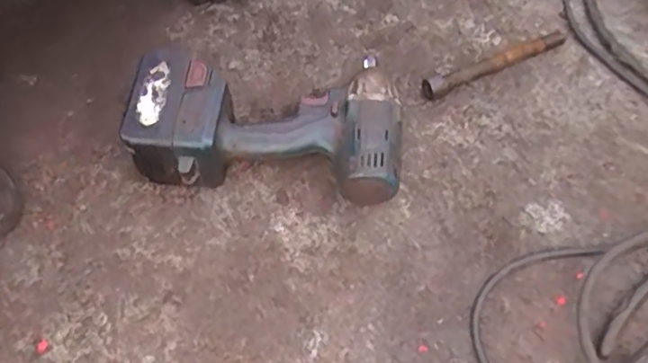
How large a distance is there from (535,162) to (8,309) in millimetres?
492

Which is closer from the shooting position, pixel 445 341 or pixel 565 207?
pixel 445 341

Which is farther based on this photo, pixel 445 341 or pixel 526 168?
pixel 526 168

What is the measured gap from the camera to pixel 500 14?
2.133 feet

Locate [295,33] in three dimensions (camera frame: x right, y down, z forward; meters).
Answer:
(-0.032, -0.166, 0.639)

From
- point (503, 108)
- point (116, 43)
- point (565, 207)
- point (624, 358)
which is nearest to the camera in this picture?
point (624, 358)

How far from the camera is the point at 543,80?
601mm

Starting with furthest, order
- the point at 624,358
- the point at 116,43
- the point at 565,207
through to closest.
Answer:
the point at 116,43 > the point at 565,207 > the point at 624,358

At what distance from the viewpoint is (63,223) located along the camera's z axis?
53.2cm

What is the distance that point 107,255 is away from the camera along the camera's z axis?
513mm

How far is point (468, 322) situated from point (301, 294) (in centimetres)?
14.1

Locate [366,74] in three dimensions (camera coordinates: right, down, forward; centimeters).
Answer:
(4.0, -10.2, 53.9)

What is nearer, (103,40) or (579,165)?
(579,165)

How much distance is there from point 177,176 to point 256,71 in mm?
168

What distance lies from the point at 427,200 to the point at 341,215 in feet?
0.265

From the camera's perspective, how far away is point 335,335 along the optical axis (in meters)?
0.469

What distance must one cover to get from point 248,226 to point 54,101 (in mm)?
256

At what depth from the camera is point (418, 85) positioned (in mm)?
598

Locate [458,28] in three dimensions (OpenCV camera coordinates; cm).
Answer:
(15.2, -17.3, 64.3)

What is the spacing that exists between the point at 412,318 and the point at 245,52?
33.9 cm

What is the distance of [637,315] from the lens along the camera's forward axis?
46.5cm

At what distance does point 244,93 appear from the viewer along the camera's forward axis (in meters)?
0.605

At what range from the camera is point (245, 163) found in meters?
0.558
